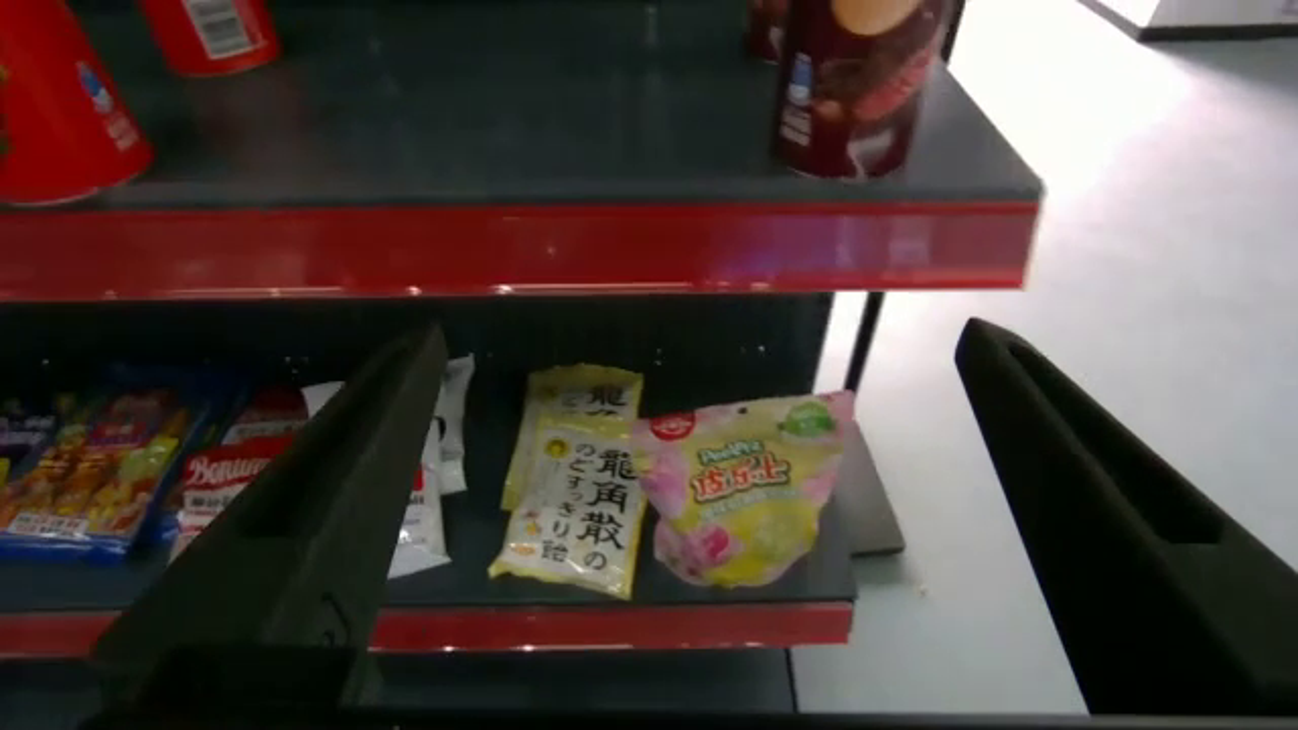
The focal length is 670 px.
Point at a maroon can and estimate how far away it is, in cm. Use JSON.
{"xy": [862, 43], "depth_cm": 26.0}
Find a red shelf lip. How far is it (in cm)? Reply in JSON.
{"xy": [718, 246], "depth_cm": 29.9}
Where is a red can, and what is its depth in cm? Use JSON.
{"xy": [213, 33], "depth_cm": 40.2}
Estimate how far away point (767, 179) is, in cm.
29.9
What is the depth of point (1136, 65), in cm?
252.3
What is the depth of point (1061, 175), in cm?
205.2
